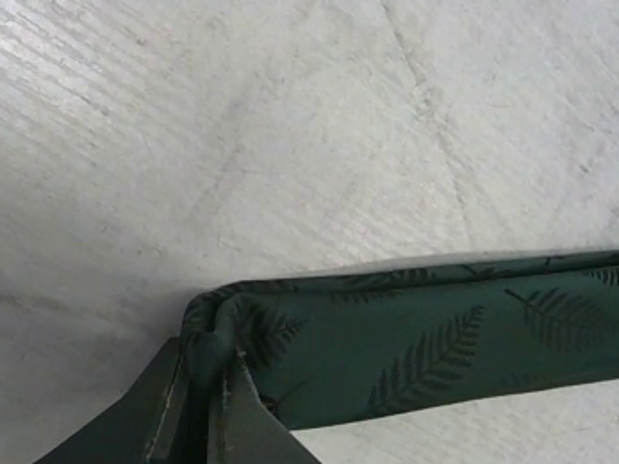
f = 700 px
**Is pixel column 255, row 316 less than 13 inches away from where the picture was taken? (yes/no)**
yes

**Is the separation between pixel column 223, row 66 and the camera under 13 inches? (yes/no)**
yes

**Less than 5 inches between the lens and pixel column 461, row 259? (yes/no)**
no

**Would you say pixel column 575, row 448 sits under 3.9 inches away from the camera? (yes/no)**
no

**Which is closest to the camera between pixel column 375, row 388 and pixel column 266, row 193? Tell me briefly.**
pixel column 266, row 193

